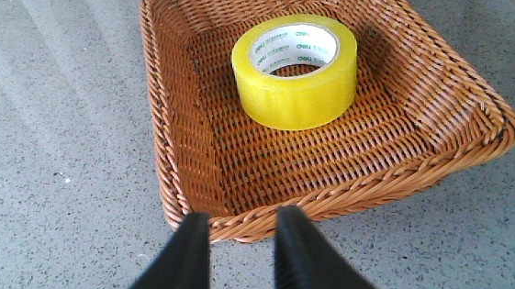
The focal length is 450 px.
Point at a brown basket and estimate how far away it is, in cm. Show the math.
Position in the image: (424, 120)
Opposite edges: (155, 128), (445, 43)
Size in the image = √((445 - 155)² + (128 - 43)²) = 302 px
True size ≈ 23.5 cm
Depth = focal length · true size / size in the image = 450 · 23.5 / 302 = 35.0 cm
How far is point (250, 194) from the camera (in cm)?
35.1
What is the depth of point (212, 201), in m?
0.336
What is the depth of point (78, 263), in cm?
34.8
